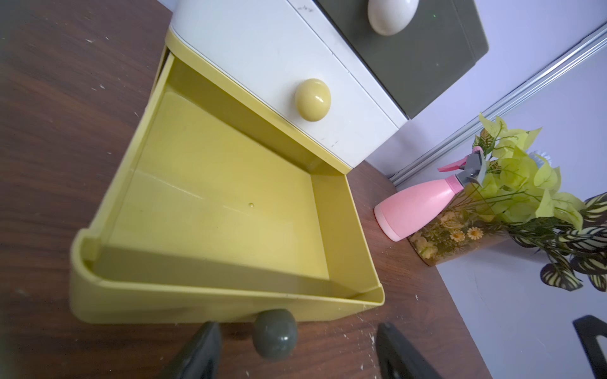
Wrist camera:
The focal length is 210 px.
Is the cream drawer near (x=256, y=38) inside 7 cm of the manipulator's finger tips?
No
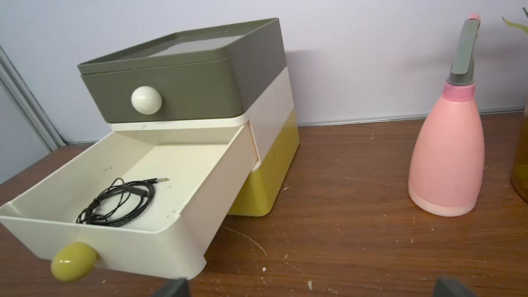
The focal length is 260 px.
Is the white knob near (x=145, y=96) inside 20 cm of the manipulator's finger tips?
No
